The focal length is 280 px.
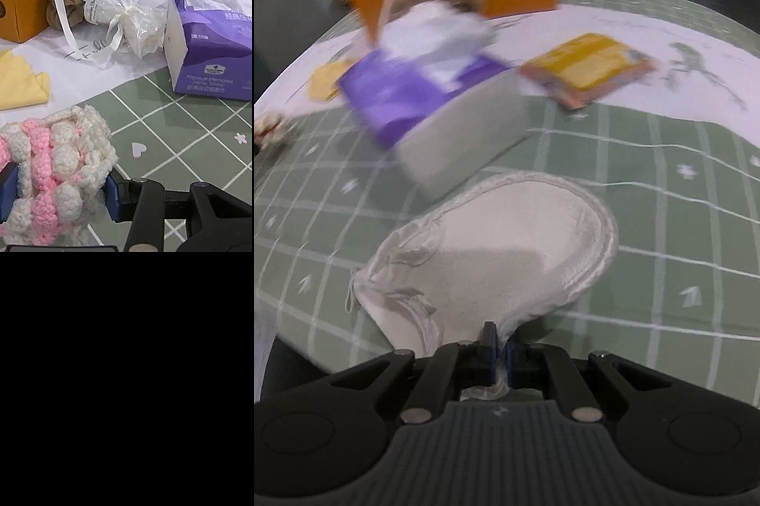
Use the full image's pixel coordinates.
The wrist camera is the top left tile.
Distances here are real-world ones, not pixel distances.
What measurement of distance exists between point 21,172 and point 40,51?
0.738 feet

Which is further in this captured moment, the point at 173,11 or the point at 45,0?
the point at 45,0

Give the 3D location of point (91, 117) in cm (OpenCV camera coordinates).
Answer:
(-1.9, -0.5, 15.2)

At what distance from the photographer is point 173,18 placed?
0.928ft

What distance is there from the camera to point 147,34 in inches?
11.86

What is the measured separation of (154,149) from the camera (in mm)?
239

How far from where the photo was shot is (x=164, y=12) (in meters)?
0.31

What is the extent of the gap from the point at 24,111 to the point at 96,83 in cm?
8.0

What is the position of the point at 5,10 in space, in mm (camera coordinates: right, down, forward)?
(-140, -138, 294)

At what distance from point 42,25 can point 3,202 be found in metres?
0.30

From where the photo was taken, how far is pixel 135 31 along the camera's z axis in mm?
296

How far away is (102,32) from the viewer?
1.169 ft

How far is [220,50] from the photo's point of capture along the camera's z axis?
0.24m

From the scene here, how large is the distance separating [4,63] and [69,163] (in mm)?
214

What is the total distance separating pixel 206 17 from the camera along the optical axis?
0.25 metres

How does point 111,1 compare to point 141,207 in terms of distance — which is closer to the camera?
point 141,207

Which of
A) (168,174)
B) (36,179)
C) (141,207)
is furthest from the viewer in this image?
(168,174)

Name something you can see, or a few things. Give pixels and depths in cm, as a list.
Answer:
- table [192, 151]: 24.1 cm
